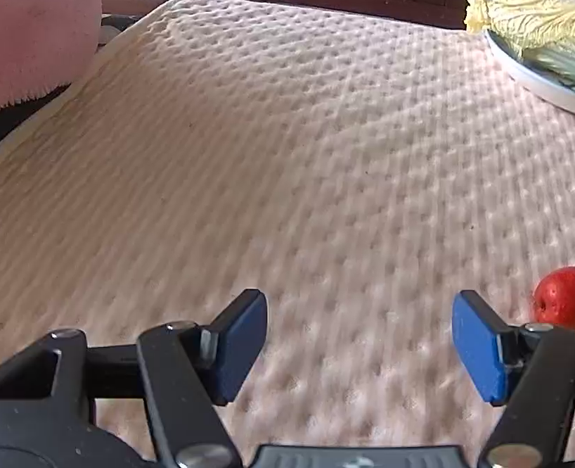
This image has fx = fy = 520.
(1) camera to the point at (291, 213) longer than camera to the point at (218, 108)?
(A) No
(B) Yes
Solution: (A) No
(2) How far away from the viewer does the point at (334, 353) sit?
(A) 0.11 m
(B) 0.23 m
Solution: (B) 0.23 m
(3) Find the distance between the point at (410, 132) and the point at (165, 13).
(A) 0.15 m
(B) 0.29 m
Solution: (B) 0.29 m
(4) does the camera sit more than 0.2 m from the point at (165, 13)
(A) Yes
(B) No
Solution: (A) Yes
(5) From the camera's point of view, which is nearer: the point at (514, 256) or the point at (410, 132)?
(A) the point at (514, 256)
(B) the point at (410, 132)
Solution: (A) the point at (514, 256)
(6) Give me the depth of the point at (35, 235).
(A) 0.06 m
(B) 0.12 m
(C) 0.27 m
(D) 0.58 m
Solution: (C) 0.27 m
